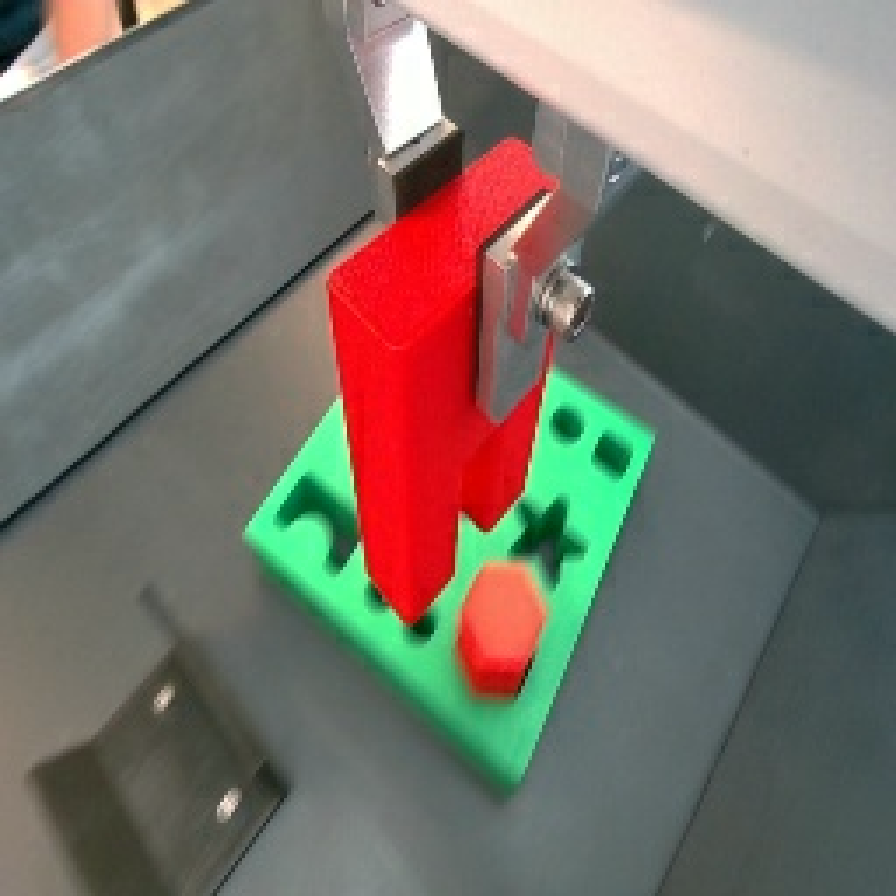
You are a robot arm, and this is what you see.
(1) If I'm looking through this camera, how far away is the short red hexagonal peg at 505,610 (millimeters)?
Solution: The short red hexagonal peg at 505,610 lies at roughly 321 mm from the camera.
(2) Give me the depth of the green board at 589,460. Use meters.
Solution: The z-distance from the camera to the green board at 589,460 is 0.427 m.
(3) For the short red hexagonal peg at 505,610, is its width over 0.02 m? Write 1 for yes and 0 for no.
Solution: 1
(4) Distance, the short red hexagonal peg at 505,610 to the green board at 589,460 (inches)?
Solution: The direct distance between the short red hexagonal peg at 505,610 and the green board at 589,460 works out to 5.8 in.
